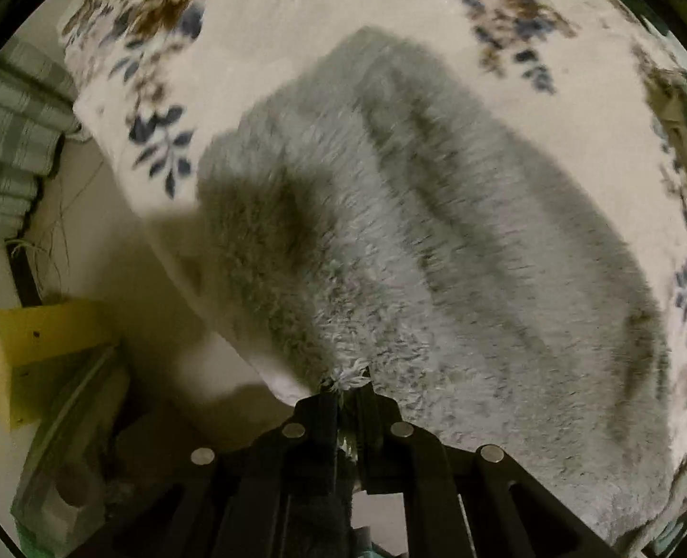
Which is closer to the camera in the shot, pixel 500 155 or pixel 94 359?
pixel 500 155

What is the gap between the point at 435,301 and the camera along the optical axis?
17.1 centimetres

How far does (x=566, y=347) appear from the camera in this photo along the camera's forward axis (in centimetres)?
18.1

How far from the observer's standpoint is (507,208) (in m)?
0.164

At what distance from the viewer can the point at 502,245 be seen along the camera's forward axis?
16.7 cm

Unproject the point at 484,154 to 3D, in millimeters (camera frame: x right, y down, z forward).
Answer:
(91, -81, 160)

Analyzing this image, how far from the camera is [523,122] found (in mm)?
160

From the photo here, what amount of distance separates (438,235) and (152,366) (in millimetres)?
866

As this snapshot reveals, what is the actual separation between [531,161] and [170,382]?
0.916 meters

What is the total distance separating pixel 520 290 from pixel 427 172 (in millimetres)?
100

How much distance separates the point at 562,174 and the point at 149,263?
2.956 feet

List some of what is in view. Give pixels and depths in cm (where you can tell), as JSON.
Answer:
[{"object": "yellow box", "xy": [31, 349]}, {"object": "floral bed cover", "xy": [264, 35]}, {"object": "plaid cloth", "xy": [2, 130]}, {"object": "clear bag", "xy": [69, 463]}, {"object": "fluffy pale grey towel", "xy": [435, 239], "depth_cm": 17.0}]

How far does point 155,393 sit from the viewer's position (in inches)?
27.49

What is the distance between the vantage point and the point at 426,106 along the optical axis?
0.159 metres

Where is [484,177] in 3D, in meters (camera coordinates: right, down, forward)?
(0.089, -0.065, 0.161)

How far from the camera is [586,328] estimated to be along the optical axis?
0.175m

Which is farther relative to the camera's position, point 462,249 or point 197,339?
point 197,339
